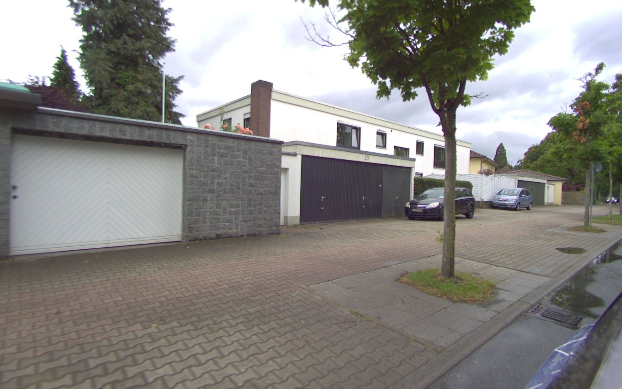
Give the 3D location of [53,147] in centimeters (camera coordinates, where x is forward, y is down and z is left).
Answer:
(564, -73, 444)

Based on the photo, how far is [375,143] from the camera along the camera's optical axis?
80.2 feet

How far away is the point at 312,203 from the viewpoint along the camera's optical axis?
40.2 ft

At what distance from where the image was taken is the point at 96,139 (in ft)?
19.7

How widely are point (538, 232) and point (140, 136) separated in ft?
41.0

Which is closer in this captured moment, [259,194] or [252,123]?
[259,194]

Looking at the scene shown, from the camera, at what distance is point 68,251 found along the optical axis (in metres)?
5.77

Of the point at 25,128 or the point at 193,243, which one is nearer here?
the point at 25,128

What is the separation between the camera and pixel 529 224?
44.1ft

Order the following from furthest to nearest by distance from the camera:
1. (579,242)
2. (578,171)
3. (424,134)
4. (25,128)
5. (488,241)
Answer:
(578,171) > (424,134) > (579,242) > (488,241) > (25,128)

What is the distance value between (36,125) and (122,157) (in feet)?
4.59

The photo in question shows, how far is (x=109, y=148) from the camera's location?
6149 mm

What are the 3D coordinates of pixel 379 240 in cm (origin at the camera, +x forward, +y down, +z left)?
(823, 122, -187)

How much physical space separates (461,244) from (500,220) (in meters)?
8.28

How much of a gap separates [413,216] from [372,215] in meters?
1.98

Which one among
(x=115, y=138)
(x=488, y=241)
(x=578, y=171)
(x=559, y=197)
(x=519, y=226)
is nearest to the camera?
(x=115, y=138)

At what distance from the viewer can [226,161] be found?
7331 mm

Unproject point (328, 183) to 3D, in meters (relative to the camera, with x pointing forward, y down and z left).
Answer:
(12.85, -0.27, -0.84)

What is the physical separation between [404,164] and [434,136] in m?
16.0

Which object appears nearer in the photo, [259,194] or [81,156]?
[81,156]

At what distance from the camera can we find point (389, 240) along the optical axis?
27.2 ft

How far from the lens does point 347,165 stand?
1348 cm

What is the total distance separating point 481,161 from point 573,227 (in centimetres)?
3764
